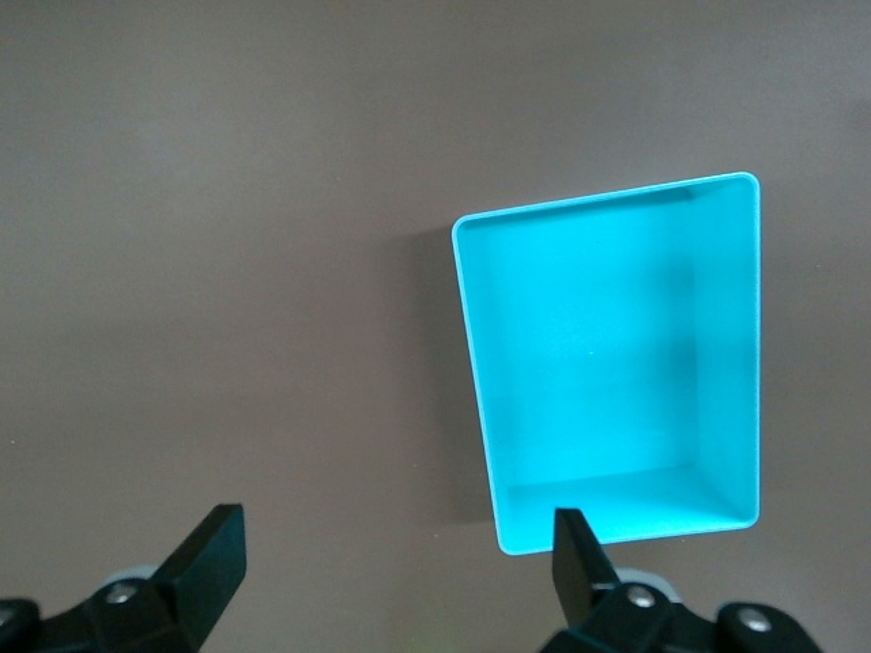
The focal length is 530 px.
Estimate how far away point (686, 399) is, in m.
0.555
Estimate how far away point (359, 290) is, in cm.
53.8
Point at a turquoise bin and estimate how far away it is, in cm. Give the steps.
Location: (613, 302)
Edges: (603, 194), (652, 536)
Apparent span = sqrt((652 - 603)**2 + (536 - 194)**2) = 345 px
Physical span ~ 32.6 cm
Distance = focal length * physical span / apparent span = 530 * 32.6 / 345 = 50.1 cm
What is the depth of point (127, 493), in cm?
60.5
